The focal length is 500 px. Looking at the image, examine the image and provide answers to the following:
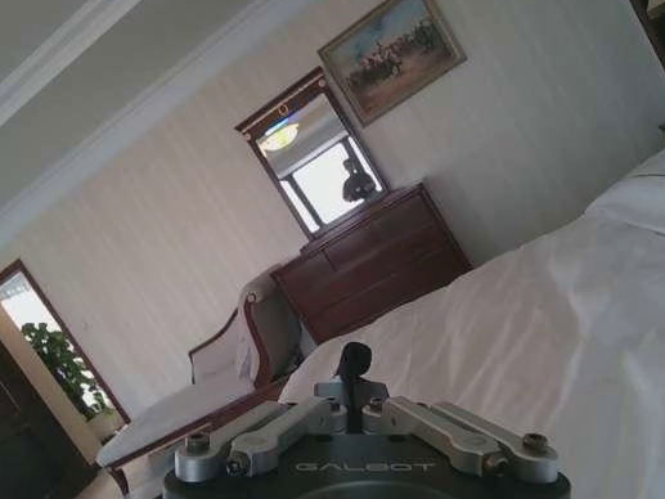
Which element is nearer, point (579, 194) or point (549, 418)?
point (549, 418)

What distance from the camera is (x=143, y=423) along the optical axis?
12.418 ft

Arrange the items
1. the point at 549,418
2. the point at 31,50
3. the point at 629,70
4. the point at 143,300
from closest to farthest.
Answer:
the point at 549,418 → the point at 31,50 → the point at 629,70 → the point at 143,300

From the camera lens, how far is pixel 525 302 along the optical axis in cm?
115.5

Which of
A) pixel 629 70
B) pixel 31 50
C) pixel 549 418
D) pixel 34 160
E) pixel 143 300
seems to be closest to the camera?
pixel 549 418

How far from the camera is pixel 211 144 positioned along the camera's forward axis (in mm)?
3809

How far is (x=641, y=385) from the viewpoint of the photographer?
668 millimetres

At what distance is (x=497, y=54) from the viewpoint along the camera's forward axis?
3337 mm

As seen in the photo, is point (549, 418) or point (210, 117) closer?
point (549, 418)

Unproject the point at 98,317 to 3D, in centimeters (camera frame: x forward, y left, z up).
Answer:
(429.4, 203.0, -58.7)

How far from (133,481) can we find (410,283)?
8.889 ft

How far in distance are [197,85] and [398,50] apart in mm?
1465

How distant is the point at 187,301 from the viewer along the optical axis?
13.485 ft

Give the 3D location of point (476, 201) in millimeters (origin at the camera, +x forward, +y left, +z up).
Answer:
(3538, -998, 331)

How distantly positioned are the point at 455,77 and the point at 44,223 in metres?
3.47

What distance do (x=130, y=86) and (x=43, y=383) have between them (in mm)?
3071

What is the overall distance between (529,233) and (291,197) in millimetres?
1690

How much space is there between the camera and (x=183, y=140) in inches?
151.28

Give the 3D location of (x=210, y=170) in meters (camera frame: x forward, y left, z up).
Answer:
(3.851, 0.930, 0.598)

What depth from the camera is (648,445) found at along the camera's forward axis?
22.58 inches

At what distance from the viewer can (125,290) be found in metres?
4.19

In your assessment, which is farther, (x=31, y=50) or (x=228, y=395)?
(x=228, y=395)

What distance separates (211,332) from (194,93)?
1.88 m
